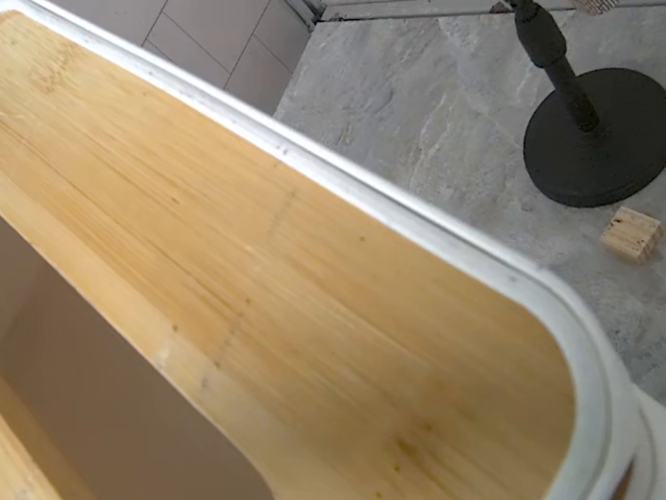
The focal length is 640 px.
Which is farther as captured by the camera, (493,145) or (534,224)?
(493,145)

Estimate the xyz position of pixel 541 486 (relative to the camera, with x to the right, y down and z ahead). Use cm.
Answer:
(3.0, 3.2, 9.9)

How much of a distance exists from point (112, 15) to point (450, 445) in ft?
2.334

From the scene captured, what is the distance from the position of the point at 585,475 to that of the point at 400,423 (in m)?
0.029

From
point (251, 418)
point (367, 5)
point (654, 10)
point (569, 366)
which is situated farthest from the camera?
point (367, 5)

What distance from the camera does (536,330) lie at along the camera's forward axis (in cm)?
10.4

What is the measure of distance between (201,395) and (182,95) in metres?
0.064

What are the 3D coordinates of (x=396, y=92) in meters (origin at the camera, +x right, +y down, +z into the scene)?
(0.066, -0.161, 0.701)

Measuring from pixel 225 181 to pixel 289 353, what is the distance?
0.126 feet

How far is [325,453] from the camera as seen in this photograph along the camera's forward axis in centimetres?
11.7

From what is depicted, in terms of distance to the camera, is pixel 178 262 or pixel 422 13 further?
pixel 422 13

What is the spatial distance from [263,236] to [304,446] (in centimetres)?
3.9

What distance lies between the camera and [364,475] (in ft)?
0.369

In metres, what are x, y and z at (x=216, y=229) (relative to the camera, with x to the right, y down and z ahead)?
(-0.026, -0.004, 0.137)

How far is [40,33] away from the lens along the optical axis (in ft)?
0.587

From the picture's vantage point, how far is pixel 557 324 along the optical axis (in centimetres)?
10.3

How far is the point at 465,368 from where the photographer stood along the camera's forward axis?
0.108 metres

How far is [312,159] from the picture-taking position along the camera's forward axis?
12.8cm

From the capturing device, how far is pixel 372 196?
0.394ft

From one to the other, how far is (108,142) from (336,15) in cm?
70.9

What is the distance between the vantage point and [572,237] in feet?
1.710

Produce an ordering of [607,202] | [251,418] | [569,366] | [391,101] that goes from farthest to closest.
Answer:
1. [391,101]
2. [607,202]
3. [251,418]
4. [569,366]

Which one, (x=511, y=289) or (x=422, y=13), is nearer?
(x=511, y=289)
